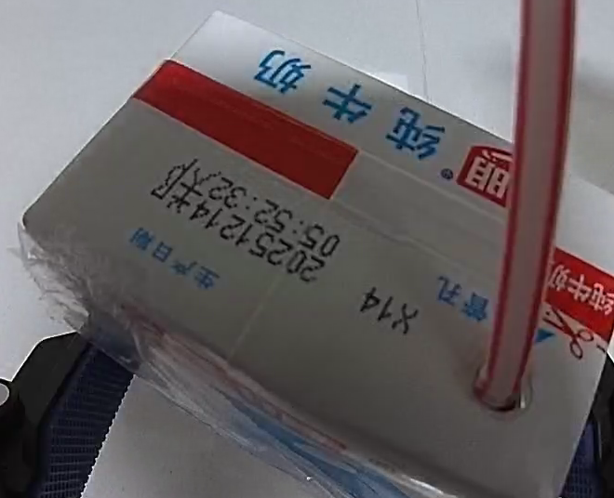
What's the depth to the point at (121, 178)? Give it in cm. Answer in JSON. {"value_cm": 6.8}
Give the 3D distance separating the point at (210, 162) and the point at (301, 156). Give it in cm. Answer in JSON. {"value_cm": 1.1}
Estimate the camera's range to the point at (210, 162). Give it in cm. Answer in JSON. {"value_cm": 6.9}
